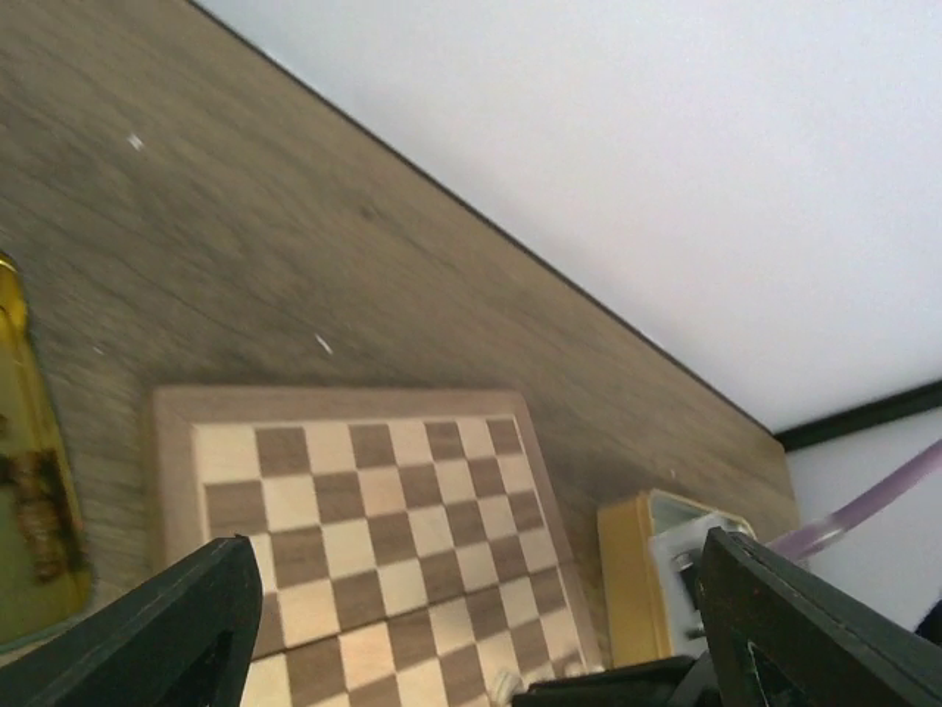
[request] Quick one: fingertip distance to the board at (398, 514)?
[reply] 28.3 cm.
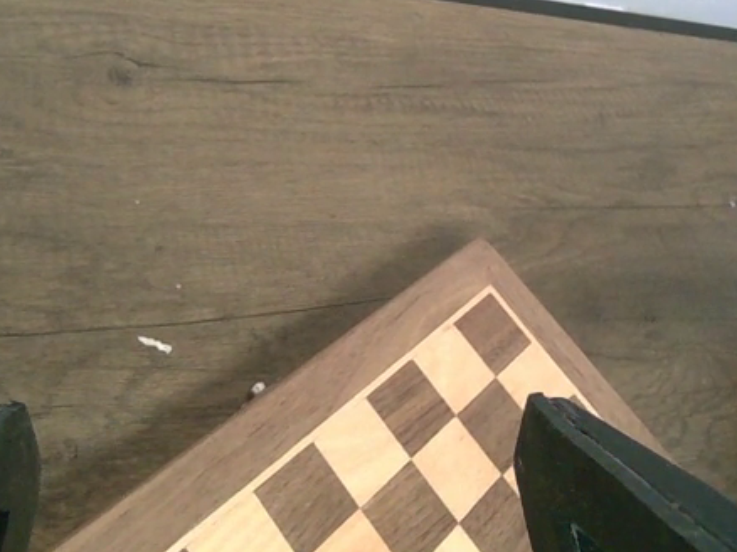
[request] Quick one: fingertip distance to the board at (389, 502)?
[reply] 18.4 cm.
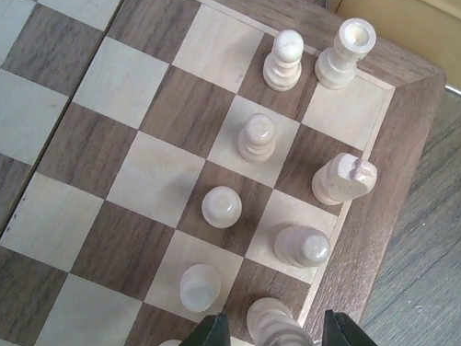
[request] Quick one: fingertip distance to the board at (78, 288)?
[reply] 8.6 cm.
